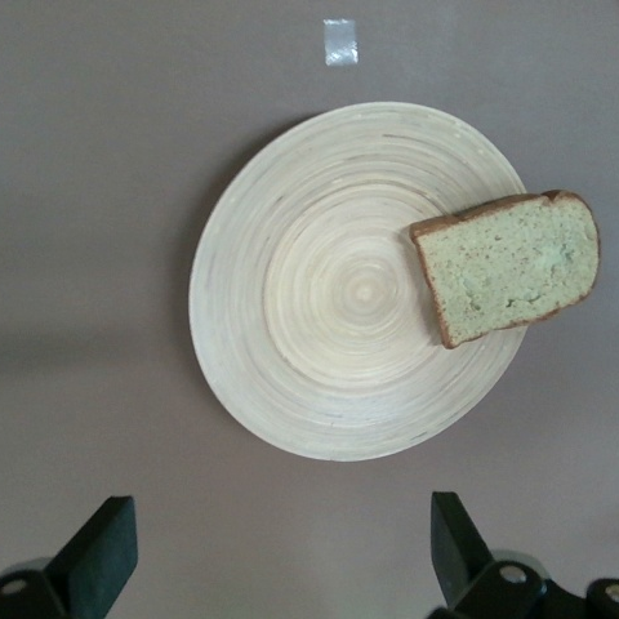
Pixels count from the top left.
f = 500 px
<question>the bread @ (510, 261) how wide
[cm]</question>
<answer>Somewhere near 13.9 cm.</answer>
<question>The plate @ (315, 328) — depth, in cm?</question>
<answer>Approximately 43.0 cm.</answer>
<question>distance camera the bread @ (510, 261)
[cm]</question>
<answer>Looks like 41.2 cm.</answer>
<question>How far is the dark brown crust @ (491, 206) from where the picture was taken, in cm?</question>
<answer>Estimated at 40.1 cm.</answer>
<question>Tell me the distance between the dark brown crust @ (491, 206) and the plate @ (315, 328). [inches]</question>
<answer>Looks like 6.9 in.</answer>
